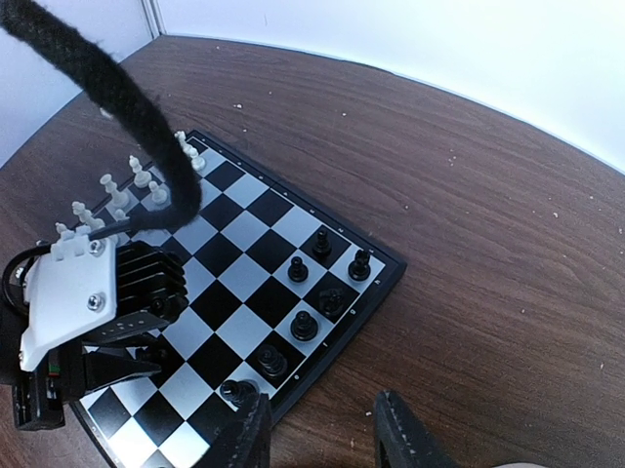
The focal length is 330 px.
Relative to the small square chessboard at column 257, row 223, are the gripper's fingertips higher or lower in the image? lower
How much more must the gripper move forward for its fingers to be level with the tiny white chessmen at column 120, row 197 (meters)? 0.219 m
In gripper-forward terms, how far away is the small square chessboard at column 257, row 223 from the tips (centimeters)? 20.1 cm
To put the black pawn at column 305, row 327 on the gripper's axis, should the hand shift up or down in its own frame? down
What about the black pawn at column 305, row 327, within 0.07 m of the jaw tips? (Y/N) N
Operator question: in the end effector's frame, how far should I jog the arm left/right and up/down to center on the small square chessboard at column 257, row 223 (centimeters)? left by 5.4 cm and down by 2.1 cm
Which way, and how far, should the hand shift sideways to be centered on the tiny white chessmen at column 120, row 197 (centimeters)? left by 20.0 cm
